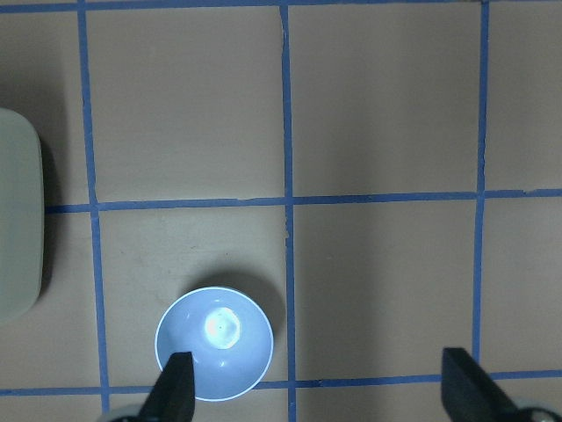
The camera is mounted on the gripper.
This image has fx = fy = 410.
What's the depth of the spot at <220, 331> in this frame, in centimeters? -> 51.1 centimeters
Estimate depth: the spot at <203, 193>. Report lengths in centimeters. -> 49.9 centimeters
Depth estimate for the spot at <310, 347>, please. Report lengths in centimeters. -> 52.2 centimeters
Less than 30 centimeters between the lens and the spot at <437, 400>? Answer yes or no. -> no
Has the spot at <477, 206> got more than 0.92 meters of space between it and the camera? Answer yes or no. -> no
